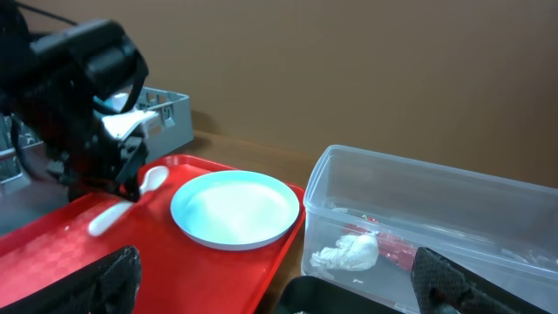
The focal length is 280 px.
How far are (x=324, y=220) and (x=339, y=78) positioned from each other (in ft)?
1.161

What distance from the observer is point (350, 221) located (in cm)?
26.4

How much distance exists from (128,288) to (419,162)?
0.398 metres

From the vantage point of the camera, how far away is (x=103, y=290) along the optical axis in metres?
0.075

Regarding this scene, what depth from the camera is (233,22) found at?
580mm

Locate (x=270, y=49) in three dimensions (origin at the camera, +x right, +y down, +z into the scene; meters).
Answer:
(-0.012, -0.216, 0.574)

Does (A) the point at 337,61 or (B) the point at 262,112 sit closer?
(A) the point at 337,61

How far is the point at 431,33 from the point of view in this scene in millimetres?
466

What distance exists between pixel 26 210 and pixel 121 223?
112 mm

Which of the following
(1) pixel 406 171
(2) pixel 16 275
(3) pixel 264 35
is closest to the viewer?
(2) pixel 16 275

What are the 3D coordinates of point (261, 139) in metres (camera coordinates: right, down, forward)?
(-0.034, -0.039, 0.664)

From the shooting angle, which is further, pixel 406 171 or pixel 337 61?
pixel 337 61

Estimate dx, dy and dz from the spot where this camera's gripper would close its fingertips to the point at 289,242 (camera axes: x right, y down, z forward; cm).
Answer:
(1.7, 7.4, 26.0)

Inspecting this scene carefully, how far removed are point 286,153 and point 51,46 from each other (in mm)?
453

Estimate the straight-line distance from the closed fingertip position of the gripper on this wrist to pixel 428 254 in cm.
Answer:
4.8

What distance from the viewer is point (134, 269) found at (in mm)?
91

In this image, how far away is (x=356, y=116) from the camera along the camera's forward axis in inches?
22.26

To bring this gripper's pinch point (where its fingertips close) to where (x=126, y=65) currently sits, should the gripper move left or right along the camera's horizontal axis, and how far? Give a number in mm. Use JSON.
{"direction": "left", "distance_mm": 154}

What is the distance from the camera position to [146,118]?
1.208 feet

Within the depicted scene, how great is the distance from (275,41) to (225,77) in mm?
144

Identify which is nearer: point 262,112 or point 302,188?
point 302,188

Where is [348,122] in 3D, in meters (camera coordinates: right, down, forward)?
(0.146, -0.068, 0.576)

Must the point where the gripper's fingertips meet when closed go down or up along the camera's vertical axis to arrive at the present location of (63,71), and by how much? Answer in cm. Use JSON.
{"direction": "up", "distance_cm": 11.2}

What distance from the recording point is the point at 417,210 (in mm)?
417

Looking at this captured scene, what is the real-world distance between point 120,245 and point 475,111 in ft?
1.916

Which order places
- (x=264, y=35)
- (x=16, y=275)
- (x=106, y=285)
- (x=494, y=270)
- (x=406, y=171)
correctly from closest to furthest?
(x=106, y=285)
(x=494, y=270)
(x=16, y=275)
(x=406, y=171)
(x=264, y=35)

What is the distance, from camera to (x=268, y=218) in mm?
407
